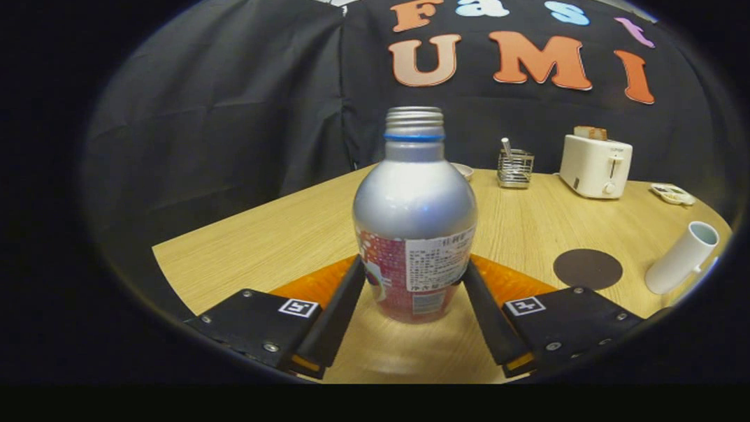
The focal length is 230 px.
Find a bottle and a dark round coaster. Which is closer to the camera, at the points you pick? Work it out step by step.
Bottle: at (414, 219), depth ≈ 10.2 cm
Dark round coaster: at (588, 269), depth ≈ 18.5 cm
Compare the depths: 10.2 < 18.5
Closer: bottle
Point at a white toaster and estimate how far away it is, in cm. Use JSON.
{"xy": [595, 165], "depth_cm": 37.2}
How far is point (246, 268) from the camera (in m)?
0.222
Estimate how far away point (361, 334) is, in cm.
14.2
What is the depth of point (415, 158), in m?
0.111
